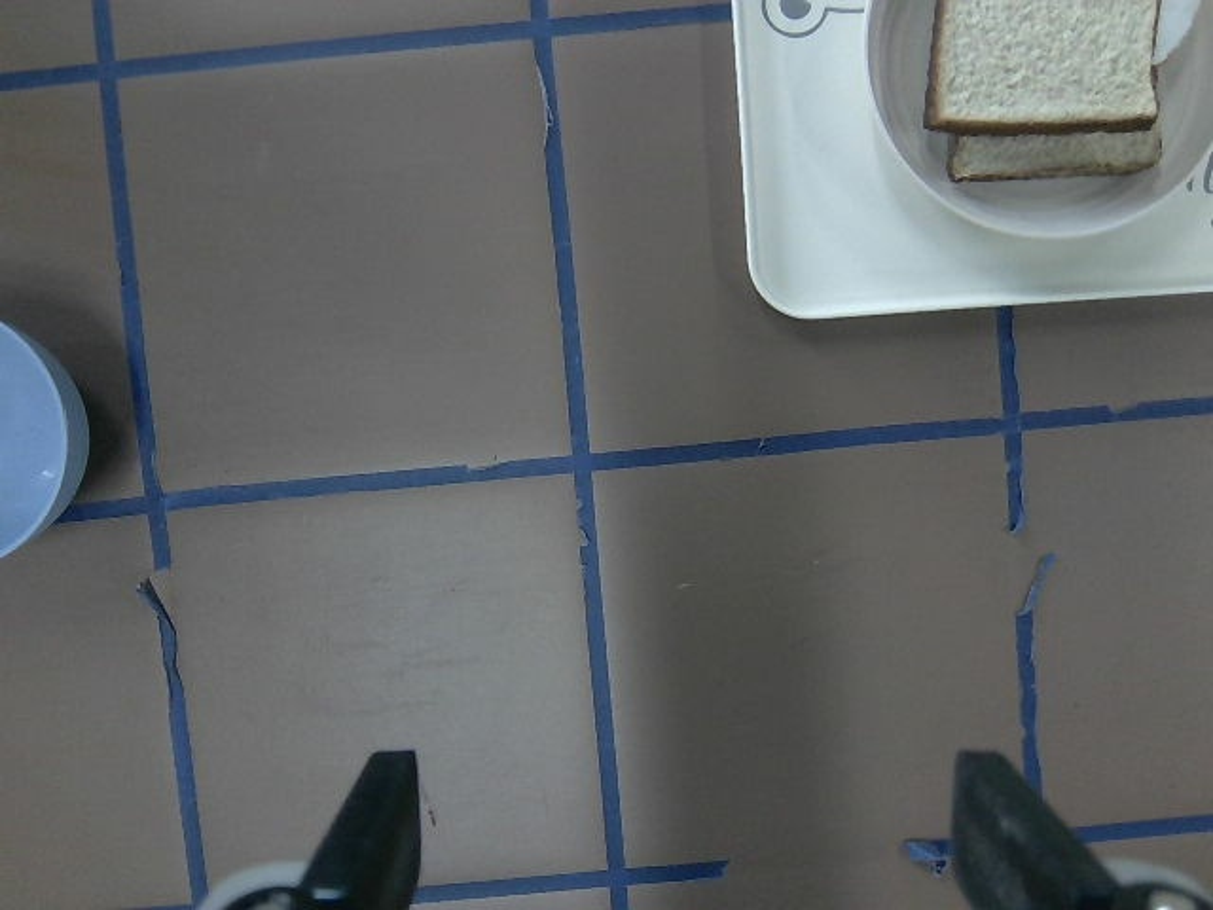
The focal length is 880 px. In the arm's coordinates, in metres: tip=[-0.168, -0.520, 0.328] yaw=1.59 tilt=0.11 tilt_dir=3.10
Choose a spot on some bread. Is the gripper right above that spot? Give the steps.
Bread: at (1016, 65)
Where the gripper would land: (636, 558)
Gap right in the picture ≈ 0.196 m
Gap up in the picture ≈ 0.249 m
Picture right, in the arm's axes = (cos(yaw), sin(yaw)) = (cos(1.59), sin(1.59)) = (-0.019, 1.000)
Picture up, in the arm's axes = (-sin(yaw), cos(yaw)) = (-1.000, -0.019)
Move = gap right * picture right + gap up * picture up = 0.196 * (-0.019, 1.000) + 0.249 * (-1.000, -0.019) = (-0.253, 0.191) m
Target = tip + move = (-0.168, -0.520) + (-0.253, 0.191) = (-0.421, -0.329) m
Distance to move = sqrt((-0.253)^2 + 0.191^2) = 0.317 m
Lined up (within 0.02 m)? 0.317 >= 0.02, so no
